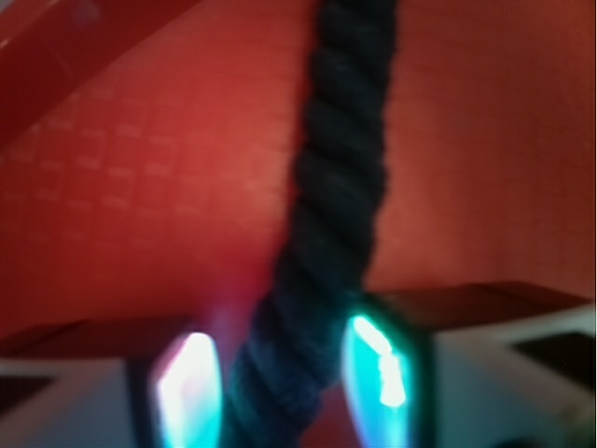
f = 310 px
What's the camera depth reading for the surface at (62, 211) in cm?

6.7 cm

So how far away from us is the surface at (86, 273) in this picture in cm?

6.7 cm

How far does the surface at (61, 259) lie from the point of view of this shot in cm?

6.6 cm

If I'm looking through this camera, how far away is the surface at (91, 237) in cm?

6.7 cm

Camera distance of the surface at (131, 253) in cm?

6.8 cm

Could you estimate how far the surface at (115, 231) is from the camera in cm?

6.8 cm

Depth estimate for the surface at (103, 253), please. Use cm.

6.7 cm

